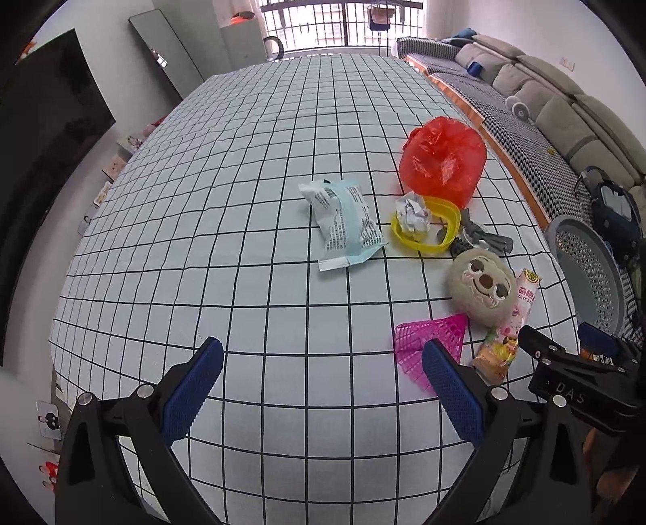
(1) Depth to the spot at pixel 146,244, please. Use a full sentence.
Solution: Relative to the camera, the spot at pixel 146,244 sits at a depth of 29.7 cm.
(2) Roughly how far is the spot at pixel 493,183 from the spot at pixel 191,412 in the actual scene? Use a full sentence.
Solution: The direct distance between the spot at pixel 493,183 and the spot at pixel 191,412 works out to 42.3 cm.
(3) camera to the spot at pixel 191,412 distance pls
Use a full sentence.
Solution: Seen from the camera, the spot at pixel 191,412 lies at a depth of 7.3 cm.
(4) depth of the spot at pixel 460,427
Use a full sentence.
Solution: From the lens, the spot at pixel 460,427 is about 6.7 cm away.
